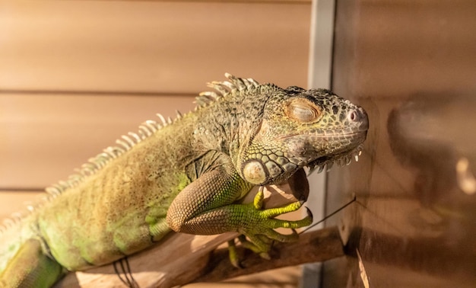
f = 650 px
* **camera range to the wooden branch seen at x=279, y=255:** 16 inches
